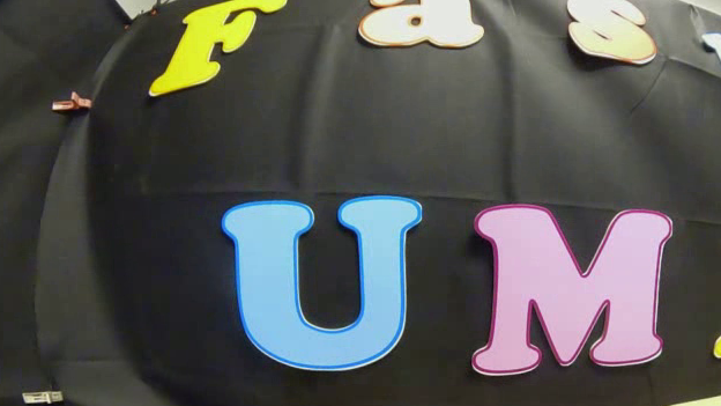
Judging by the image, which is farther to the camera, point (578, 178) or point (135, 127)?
point (135, 127)

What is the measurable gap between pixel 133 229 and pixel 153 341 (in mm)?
230

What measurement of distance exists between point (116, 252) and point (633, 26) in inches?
45.51

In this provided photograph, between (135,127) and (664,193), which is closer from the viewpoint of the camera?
(664,193)

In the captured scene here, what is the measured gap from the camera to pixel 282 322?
524 mm

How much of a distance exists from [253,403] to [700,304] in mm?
818

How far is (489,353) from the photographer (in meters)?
0.48

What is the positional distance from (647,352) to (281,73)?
83.9cm

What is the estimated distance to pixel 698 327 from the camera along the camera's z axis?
1.325 ft

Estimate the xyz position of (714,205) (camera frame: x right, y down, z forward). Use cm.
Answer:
(62.7, -4.1, 44.0)

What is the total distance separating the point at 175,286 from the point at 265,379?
23.5 cm

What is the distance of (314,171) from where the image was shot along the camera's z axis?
0.56 metres

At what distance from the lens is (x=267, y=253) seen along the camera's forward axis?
54.6 centimetres

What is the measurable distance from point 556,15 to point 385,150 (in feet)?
1.60

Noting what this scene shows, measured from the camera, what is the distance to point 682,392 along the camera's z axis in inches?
14.89

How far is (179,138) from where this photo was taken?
2.034ft

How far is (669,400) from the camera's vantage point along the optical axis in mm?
384

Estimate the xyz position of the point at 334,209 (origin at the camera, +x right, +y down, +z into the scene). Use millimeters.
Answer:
(-39, 11, 548)

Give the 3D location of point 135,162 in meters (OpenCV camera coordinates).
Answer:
(-0.442, -0.114, 0.626)

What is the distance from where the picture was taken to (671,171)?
475 millimetres

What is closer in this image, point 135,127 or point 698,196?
point 698,196
